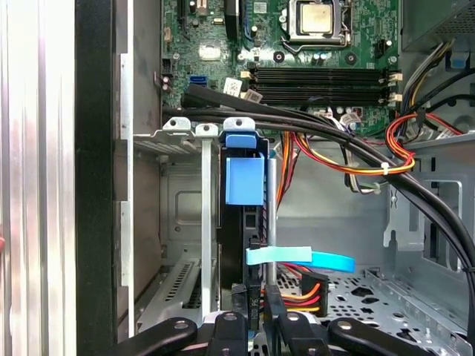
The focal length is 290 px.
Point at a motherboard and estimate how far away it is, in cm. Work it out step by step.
Pixel: (284, 53)
Opposite edges: (162, 67), (397, 67)
Span in pixels = 397 − 162 = 235 px
Physical span ≈ 24.1 cm
Distance = focal length × physical span ÷ span in pixels = 290 × 24.1 ÷ 235 = 29.7 cm
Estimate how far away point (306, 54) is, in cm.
30.2
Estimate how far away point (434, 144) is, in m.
0.244
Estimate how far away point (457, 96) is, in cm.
31.2
